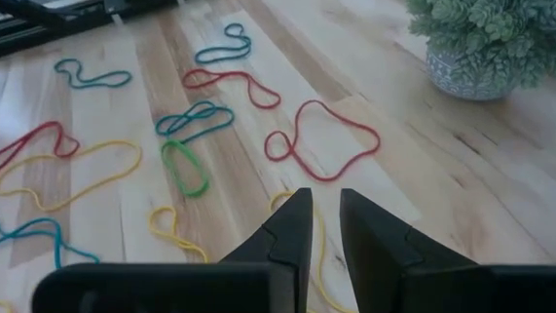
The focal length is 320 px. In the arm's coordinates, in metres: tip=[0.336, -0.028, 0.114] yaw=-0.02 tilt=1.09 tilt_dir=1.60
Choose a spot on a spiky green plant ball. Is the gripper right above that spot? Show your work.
Spiky green plant ball: pixel (514, 17)
Where the gripper would land: (331, 306)
Error right in the picture ≈ 0.143 m
Error up in the picture ≈ 0.158 m
Picture right, in the arm's axes = (cos(yaw), sin(yaw)) = (cos(-0.02), sin(-0.02)) = (1.000, -0.020)
Picture up, in the arm's axes = (-sin(yaw), cos(yaw)) = (0.020, 1.000)
Move = error right × picture right + error up × picture up = 0.143 × (1.000, -0.020) + 0.158 × (0.020, 1.000) = (0.146, 0.155) m
Goal = tip + move = (0.336, -0.028) + (0.146, 0.155) = (0.482, 0.127) m
Length of the move = √(0.146² + 0.155²) = 0.213 m
Lined up (within 0.02 m)? 0.213 ≥ 0.02, so no
